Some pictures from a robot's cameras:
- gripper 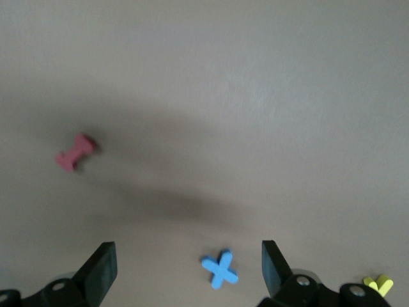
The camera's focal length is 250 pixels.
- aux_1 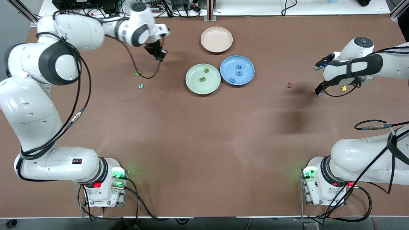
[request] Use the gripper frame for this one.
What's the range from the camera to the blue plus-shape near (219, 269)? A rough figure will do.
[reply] Somewhere near 219 millimeters.
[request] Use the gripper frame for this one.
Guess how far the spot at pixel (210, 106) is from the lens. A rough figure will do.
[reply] It's 198 millimeters away.
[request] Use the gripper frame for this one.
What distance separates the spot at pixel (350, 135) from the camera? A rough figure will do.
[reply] It's 206 millimeters away.
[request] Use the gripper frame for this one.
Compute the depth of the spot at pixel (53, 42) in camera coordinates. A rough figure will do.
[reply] About 184 millimeters.
